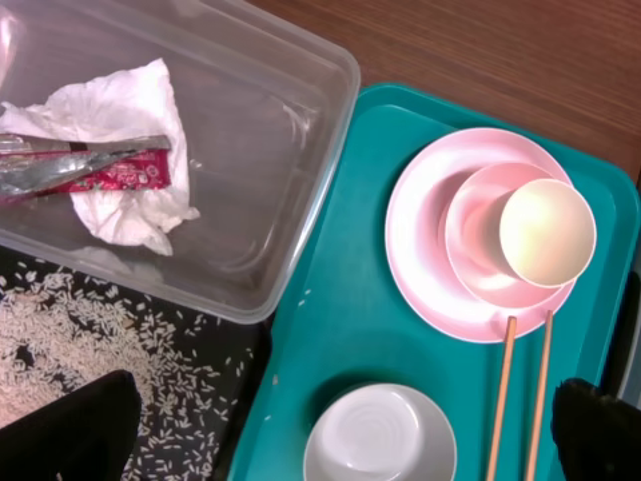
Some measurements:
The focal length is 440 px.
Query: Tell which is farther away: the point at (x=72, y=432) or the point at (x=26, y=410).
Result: The point at (x=26, y=410), it's more distant.
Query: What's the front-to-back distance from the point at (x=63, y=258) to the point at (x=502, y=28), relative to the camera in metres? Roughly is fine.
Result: 0.14 m farther.
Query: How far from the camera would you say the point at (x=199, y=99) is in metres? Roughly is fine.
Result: Roughly 0.37 m.
